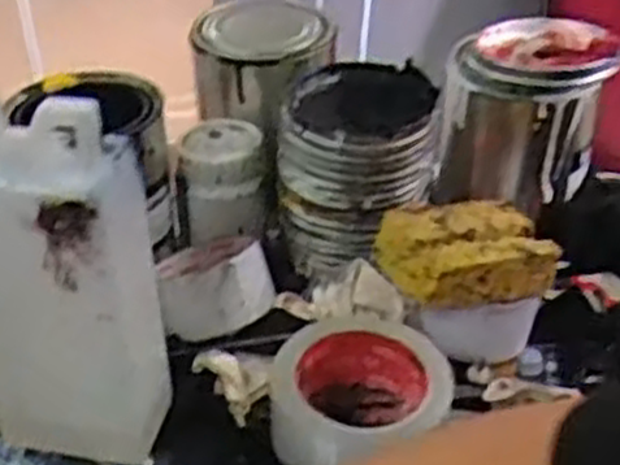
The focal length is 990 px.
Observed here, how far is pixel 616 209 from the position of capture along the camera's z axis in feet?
2.508

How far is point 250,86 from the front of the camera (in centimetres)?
73.1

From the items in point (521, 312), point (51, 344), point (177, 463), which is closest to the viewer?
point (51, 344)

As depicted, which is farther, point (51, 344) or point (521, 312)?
point (521, 312)

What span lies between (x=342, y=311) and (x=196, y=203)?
0.148m

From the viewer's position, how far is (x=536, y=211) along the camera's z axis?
2.503 ft

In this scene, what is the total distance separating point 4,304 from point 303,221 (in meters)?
0.245

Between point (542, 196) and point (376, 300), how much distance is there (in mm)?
190

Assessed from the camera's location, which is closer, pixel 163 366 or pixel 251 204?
pixel 163 366

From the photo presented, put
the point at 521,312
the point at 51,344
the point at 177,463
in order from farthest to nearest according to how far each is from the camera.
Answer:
the point at 521,312 → the point at 177,463 → the point at 51,344

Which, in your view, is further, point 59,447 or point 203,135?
point 203,135

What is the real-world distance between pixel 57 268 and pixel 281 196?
0.791ft

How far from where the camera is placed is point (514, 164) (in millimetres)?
757

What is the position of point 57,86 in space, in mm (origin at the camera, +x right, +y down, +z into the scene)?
(-182, -105, 707)

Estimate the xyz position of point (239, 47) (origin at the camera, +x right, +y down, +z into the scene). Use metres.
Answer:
(-0.052, -0.134, 0.726)

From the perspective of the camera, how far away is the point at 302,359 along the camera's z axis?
0.603 m

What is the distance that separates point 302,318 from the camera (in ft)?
2.083

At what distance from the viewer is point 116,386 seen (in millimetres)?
551

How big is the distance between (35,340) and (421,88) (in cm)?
30.2

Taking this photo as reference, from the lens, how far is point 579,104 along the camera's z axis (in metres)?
0.721

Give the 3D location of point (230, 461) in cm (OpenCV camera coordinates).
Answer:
(-4.9, 14.1, 59.8)

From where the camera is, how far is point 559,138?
734 mm

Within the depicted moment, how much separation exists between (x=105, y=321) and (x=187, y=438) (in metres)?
0.120
